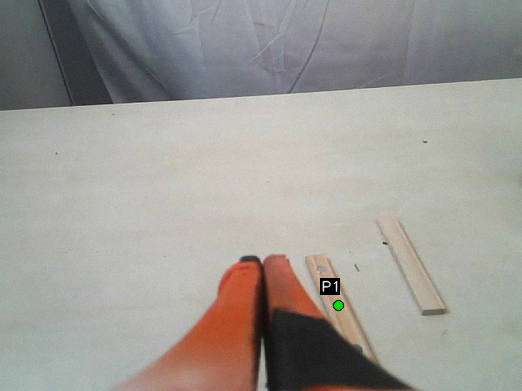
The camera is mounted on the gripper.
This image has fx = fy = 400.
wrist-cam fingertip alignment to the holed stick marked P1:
right 6 centimeters, down 13 centimeters
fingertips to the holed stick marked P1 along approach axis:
16 centimeters
